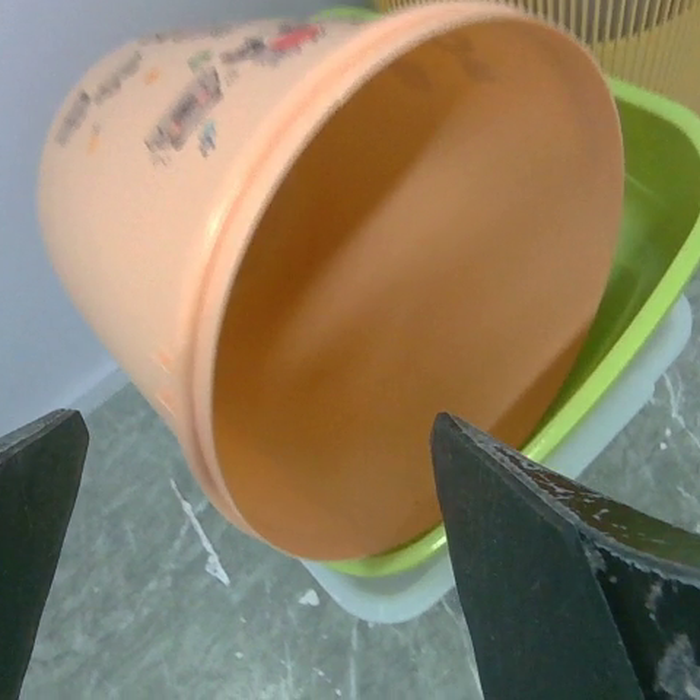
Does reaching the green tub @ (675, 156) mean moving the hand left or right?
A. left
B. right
B
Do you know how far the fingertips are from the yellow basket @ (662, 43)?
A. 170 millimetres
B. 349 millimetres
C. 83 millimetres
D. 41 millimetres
B
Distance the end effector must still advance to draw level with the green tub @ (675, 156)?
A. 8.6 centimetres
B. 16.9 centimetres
B
